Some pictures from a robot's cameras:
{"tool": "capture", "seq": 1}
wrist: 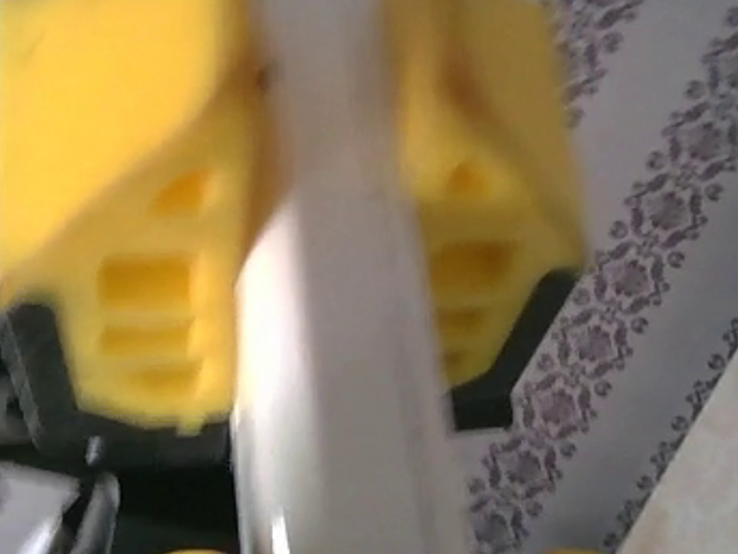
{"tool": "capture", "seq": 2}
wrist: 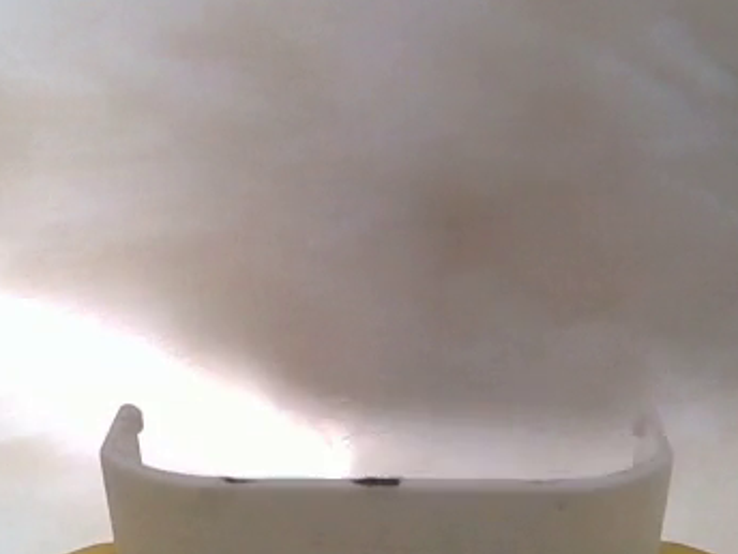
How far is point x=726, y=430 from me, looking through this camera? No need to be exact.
12 cm
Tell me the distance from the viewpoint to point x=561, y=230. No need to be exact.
11 cm
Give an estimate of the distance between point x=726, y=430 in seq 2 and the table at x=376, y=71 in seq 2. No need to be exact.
7 cm
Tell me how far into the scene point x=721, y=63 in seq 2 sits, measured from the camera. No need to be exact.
10 cm
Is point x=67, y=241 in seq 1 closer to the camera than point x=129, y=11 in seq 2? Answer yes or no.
yes
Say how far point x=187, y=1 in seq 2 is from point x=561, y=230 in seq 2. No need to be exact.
6 cm
